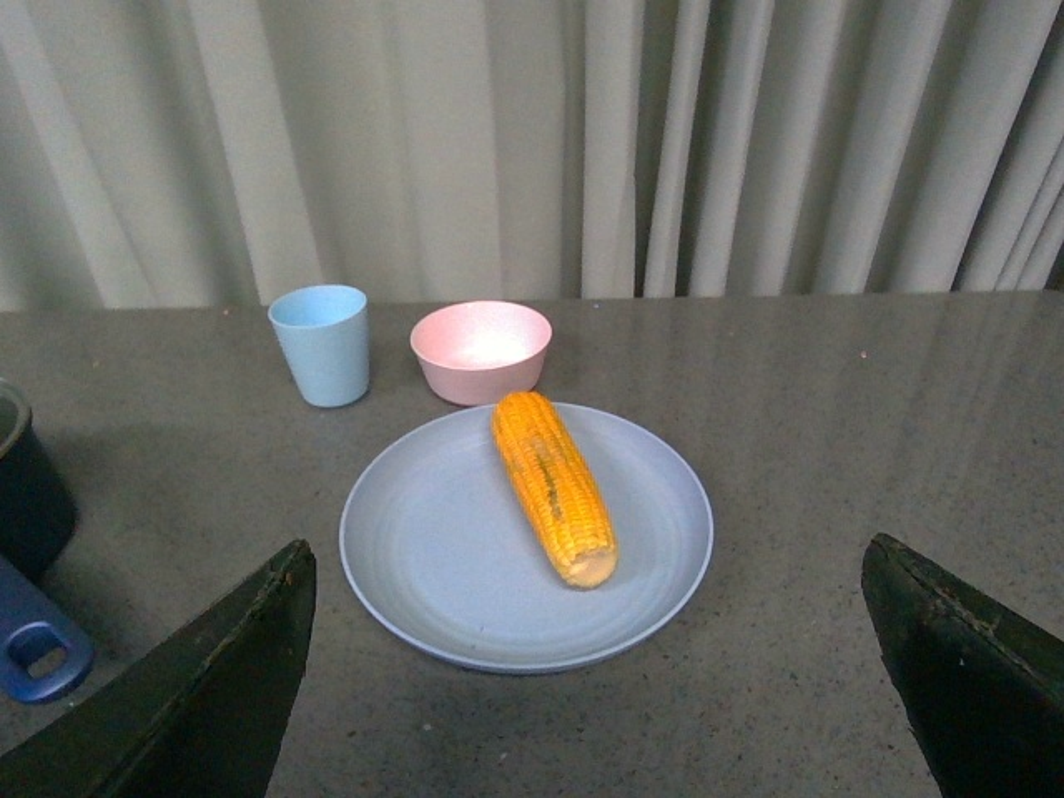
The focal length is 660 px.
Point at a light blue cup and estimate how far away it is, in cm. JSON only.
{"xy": [311, 336], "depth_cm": 49.7}
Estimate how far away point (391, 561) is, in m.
0.390
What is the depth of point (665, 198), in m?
0.649
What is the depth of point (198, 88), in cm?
60.8
